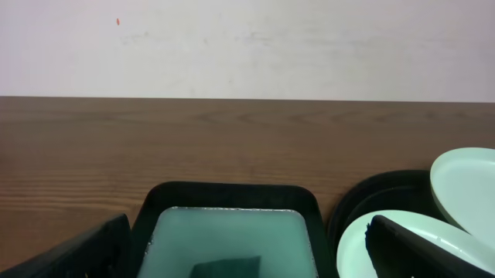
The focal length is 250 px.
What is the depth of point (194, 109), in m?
0.55
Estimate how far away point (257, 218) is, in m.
0.29
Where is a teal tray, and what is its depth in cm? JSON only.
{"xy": [233, 195], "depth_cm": 30.7}
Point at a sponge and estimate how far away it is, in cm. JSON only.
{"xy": [226, 267], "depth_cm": 23.9}
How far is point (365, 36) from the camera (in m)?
0.57
